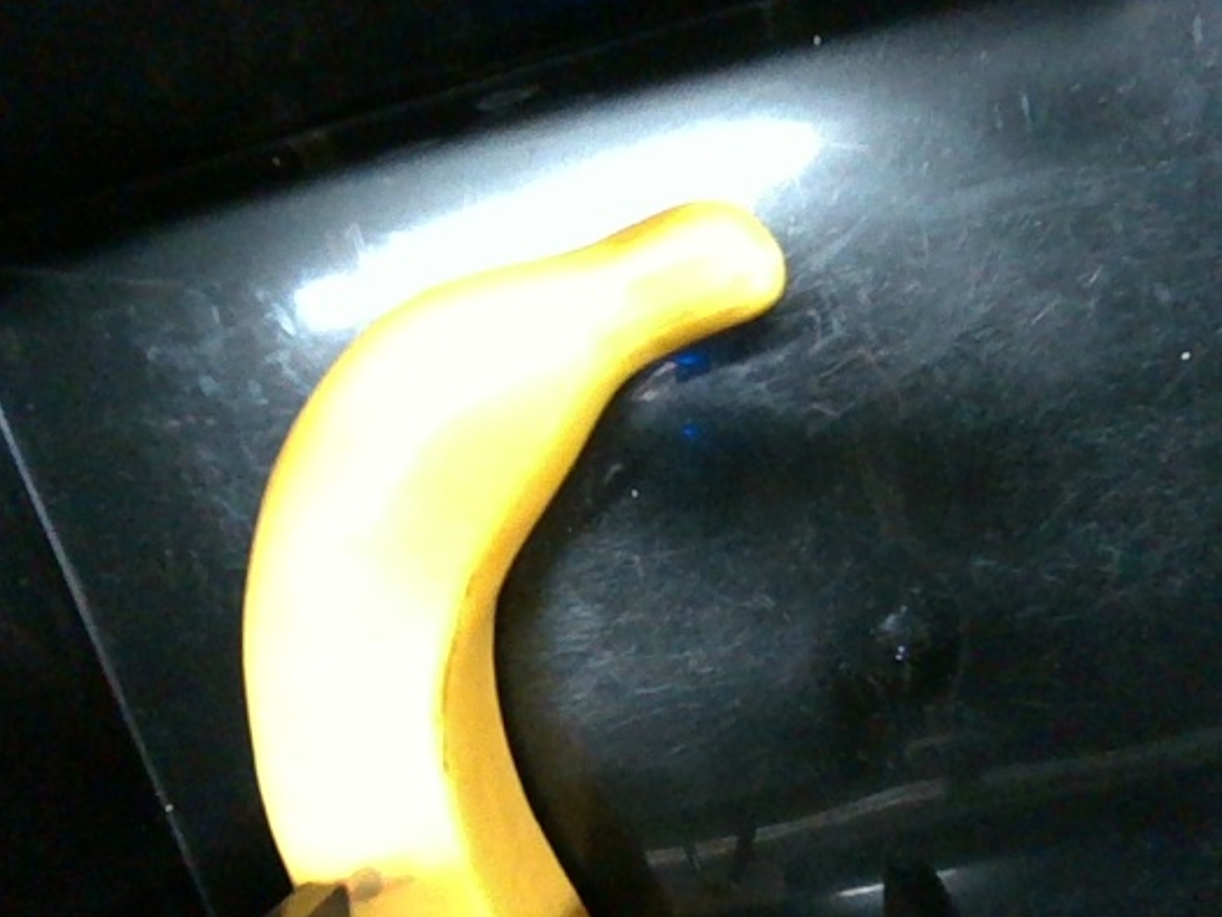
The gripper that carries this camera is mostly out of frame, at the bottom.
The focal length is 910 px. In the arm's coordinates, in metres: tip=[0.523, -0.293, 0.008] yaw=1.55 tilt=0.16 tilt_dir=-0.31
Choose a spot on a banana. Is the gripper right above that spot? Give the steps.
Banana: pixel (430, 449)
Where the gripper would land: (630, 838)
Offset right in the image: about -0.024 m
Offset up in the image: about 0.082 m
Image right, in the arm's axes = (cos(yaw), sin(yaw)) = (cos(1.55), sin(1.55)) = (0.021, 1.000)
Image up, in the arm's axes = (-sin(yaw), cos(yaw)) = (-1.000, 0.021)
Move = offset right * image right + offset up * image up = -0.024 * (0.021, 1.000) + 0.082 * (-1.000, 0.021) = (-0.083, -0.022) m
New position = tip + move = (0.523, -0.293) + (-0.083, -0.022) = (0.440, -0.315) m
Length of the move = sqrt((-0.083)^2 + (-0.022)^2) = 0.086 m
Lined up (within 0.02 m)? 0.086 >= 0.02, so no
